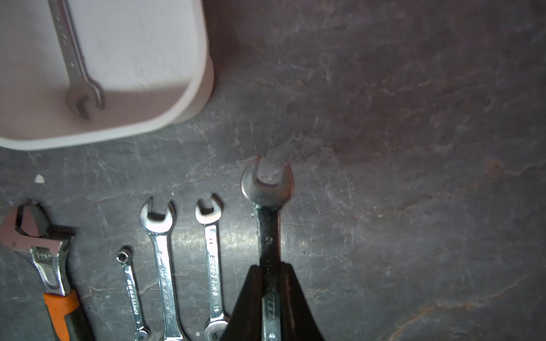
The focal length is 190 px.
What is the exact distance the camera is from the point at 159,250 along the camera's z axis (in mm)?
193

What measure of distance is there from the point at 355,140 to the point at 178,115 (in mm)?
161

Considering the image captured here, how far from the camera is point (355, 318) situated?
0.214 metres

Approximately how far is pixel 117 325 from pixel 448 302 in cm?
36.6

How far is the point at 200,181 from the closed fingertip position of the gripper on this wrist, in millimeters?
124

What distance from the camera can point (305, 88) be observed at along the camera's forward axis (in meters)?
0.184

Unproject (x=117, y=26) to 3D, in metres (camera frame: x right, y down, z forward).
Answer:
(-0.135, -0.117, 0.169)

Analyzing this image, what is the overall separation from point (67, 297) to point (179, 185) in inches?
6.00

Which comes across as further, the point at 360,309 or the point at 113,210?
the point at 360,309

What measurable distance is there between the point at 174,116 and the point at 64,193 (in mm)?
166

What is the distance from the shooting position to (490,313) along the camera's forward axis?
220mm

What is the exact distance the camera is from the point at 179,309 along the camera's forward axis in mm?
206

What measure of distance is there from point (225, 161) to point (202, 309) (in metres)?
0.153

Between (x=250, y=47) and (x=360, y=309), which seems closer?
(x=250, y=47)

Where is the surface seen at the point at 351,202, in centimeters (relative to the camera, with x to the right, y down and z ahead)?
(8.5, 3.3, 19.9)

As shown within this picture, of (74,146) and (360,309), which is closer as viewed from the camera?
(74,146)

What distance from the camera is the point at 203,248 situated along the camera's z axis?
0.199 m

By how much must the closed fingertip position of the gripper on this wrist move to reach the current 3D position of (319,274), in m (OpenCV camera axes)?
(0.054, 0.057, 0.112)

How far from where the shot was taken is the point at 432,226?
0.675 feet

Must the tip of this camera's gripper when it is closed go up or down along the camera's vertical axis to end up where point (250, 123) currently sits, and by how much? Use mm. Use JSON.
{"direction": "up", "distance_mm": 92}

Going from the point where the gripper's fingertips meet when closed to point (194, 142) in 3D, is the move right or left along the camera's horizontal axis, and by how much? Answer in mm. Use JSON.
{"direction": "left", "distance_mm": 74}

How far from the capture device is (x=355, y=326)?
0.215 meters

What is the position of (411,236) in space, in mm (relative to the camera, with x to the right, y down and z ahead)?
(153, 69, 206)

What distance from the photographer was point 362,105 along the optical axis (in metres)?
0.189
